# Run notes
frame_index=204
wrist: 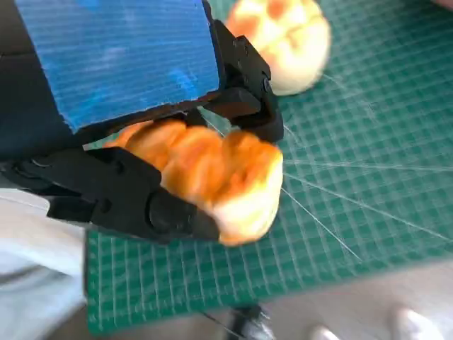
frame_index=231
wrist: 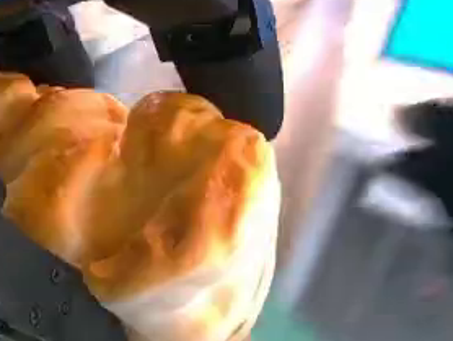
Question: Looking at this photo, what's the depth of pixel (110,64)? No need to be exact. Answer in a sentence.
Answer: The depth is 121 cm.

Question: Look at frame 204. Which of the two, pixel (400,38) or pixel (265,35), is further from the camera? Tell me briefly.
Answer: Looks like pixel (400,38).

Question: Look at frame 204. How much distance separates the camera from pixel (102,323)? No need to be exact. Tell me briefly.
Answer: 18 cm or so.

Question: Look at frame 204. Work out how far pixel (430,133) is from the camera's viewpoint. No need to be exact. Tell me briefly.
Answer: Looks like 18 cm.

